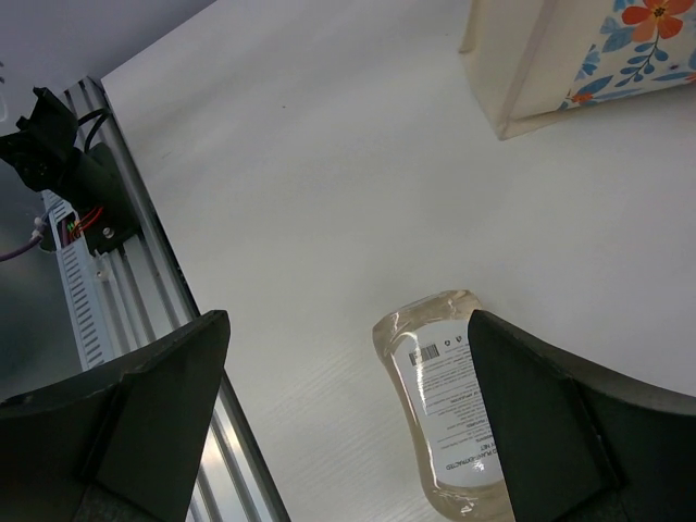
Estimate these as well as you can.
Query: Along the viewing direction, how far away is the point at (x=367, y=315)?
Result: About 39.3 cm.
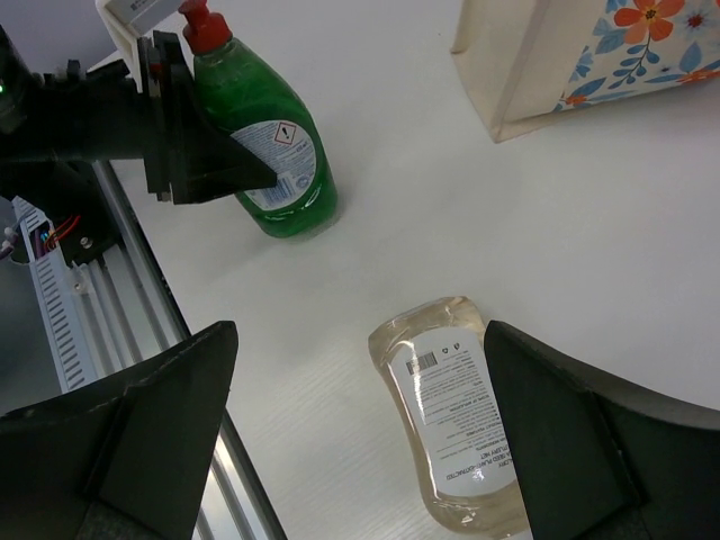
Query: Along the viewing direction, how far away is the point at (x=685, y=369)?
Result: About 31.6 cm.
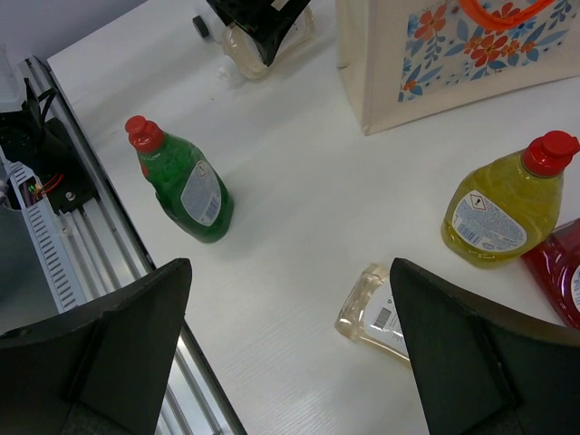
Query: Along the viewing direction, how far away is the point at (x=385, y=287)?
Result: About 38.5 cm.
